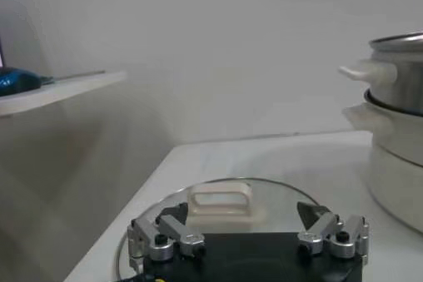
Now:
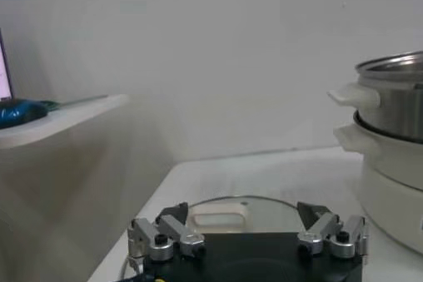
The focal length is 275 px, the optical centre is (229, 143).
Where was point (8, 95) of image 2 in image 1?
[0, 66]
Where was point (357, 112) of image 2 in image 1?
[369, 91]
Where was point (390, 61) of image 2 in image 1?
[408, 39]
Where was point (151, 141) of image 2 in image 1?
[149, 122]
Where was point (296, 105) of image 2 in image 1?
[300, 88]
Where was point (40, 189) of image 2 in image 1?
[35, 169]
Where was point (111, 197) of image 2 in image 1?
[108, 179]
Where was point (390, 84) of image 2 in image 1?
[408, 56]
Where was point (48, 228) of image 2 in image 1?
[43, 209]
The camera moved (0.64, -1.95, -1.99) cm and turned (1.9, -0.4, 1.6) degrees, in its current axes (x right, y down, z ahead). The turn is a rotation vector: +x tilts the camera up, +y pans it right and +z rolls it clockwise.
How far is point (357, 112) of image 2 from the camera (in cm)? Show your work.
Match in image 1: (369, 91)
Lens distortion: small
With the camera's turn undone = (369, 91) rotated by (-1.9, 0.4, -1.6) degrees = (369, 96)
Disparity in y = 96 - 112 = -16 px
Pixels from centre = 96 - 143 = -47 px
Depth = (focal length · move down - pixels from centre · move ahead) / disparity = (275 · (-1.95) - (-47) · (-1.99)) / (-16) = (-536.25 - 93.53) / (-16) = -629.78 / (-16) = 39.4 cm
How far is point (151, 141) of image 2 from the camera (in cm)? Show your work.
Match in image 1: (149, 122)
Lens distortion: small
With the camera's turn undone = (149, 122) rotated by (-1.9, 0.4, -1.6) degrees = (151, 133)
Disparity in y = 133 - 141 = -8 px, too small to triangulate
Depth by eye ≈ 74.4 cm
